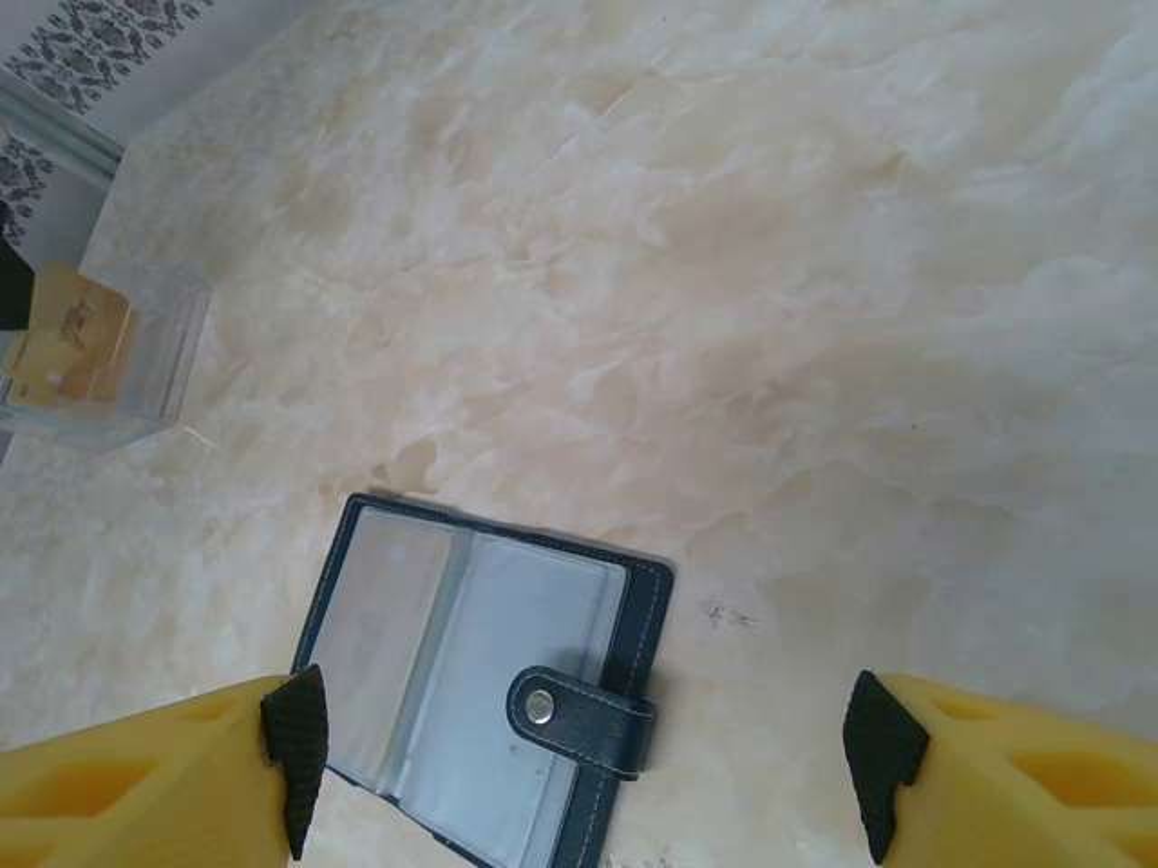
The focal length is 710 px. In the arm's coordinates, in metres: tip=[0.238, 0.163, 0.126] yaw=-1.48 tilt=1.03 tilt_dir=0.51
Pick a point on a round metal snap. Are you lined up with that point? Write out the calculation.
Round metal snap: pixel (540, 704)
Spot straight below the gripper: (838, 743)
Error right in the image ≈ -0.078 m
Error up in the image ≈ 0.012 m
Image right, in the arm's axes = (cos(yaw), sin(yaw)) = (cos(-1.48), sin(-1.48)) = (0.091, -0.996)
Image up, in the arm's axes = (-sin(yaw), cos(yaw)) = (0.996, 0.091)
Move = error right * image right + error up * image up = -0.078 * (0.091, -0.996) + 0.012 * (0.996, 0.091) = (0.005, 0.079) m
New position = tip + move = (0.238, 0.163) + (0.005, 0.079) = (0.243, 0.242) m
Distance to move = sqrt(0.005^2 + 0.079^2) = 0.079 m
Lined up (within 0.02 m)? 0.079 >= 0.02, so no
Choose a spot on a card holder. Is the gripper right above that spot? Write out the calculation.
Card holder: pixel (484, 650)
Spot straight below the gripper: (838, 743)
Error right in the image ≈ -0.112 m
Error up in the image ≈ 0.032 m
Image right, in the arm's axes = (cos(yaw), sin(yaw)) = (cos(-1.48), sin(-1.48)) = (0.091, -0.996)
Image up, in the arm's axes = (-sin(yaw), cos(yaw)) = (0.996, 0.091)
Move = error right * image right + error up * image up = -0.112 * (0.091, -0.996) + 0.032 * (0.996, 0.091) = (0.022, 0.114) m
New position = tip + move = (0.238, 0.163) + (0.022, 0.114) = (0.260, 0.277) m
Distance to move = sqrt(0.022^2 + 0.114^2) = 0.116 m
Lined up (within 0.02 m)? 0.116 >= 0.02, so no
